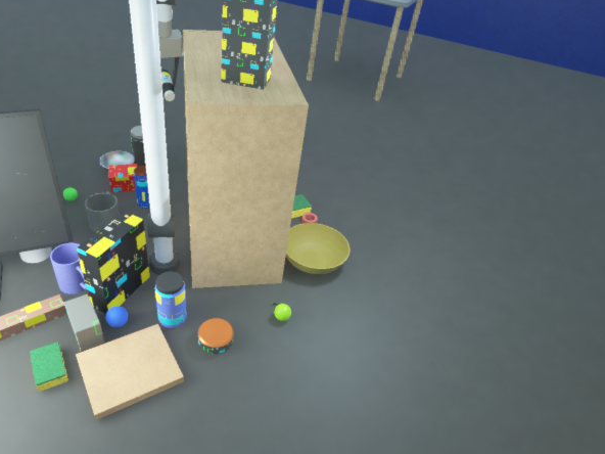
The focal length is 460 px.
distance camera to the spot at pixel [303, 201] ... 1.51 m.
the sponge seen at [48, 366] to the can seen at [141, 186] dist ... 0.61 m.
the ball seen at [117, 316] depth estimate ... 1.05 m.
